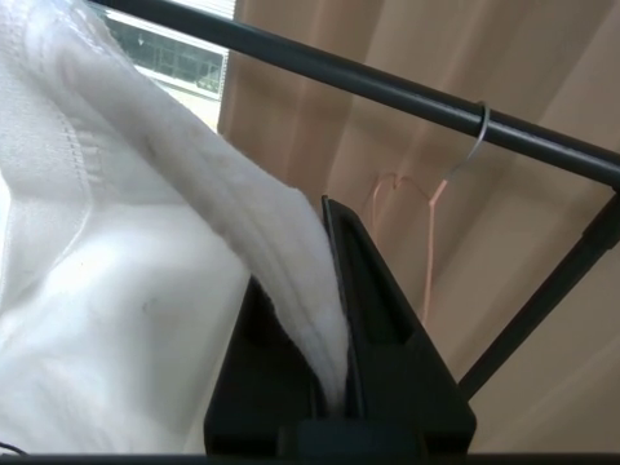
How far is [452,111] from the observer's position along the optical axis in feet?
1.32

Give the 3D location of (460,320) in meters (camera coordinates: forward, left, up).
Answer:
(0.715, -0.250, -0.148)

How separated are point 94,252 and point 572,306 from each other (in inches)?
26.28

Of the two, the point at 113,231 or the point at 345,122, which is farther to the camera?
the point at 345,122

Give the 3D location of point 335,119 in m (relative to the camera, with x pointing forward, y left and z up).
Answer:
(0.606, -0.035, 0.163)

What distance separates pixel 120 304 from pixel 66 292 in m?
0.03

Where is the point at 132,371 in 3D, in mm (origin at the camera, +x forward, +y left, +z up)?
(180, 79, -62)

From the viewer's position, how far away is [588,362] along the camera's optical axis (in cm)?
67.7

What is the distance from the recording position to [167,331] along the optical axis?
0.18m

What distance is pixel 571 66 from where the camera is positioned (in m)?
0.50

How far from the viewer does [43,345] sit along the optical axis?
0.614 feet

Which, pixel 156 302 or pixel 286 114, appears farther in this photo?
pixel 286 114

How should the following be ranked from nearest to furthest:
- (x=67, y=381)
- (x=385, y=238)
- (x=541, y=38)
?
(x=67, y=381) < (x=541, y=38) < (x=385, y=238)

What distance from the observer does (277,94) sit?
613 millimetres

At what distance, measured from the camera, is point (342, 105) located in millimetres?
593

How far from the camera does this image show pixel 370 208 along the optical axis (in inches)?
26.11

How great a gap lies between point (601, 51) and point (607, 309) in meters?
0.36

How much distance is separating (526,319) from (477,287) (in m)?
0.26

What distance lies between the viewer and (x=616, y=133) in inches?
20.55

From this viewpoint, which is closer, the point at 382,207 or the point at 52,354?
the point at 52,354

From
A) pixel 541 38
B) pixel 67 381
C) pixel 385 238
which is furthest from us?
pixel 385 238

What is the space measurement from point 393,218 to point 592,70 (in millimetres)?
303

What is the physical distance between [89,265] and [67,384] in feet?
0.18
